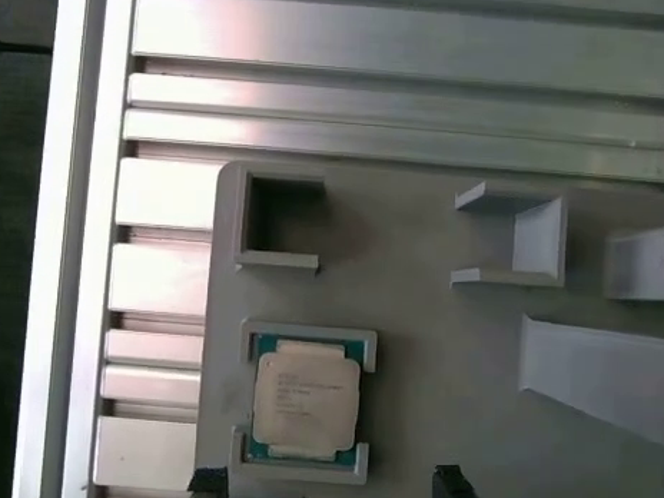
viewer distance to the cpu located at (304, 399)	9 inches.
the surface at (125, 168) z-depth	10 inches.
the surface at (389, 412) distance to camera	10 inches.
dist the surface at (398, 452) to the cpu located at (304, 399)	2 inches.
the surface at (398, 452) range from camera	10 inches.
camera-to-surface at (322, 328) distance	10 inches.
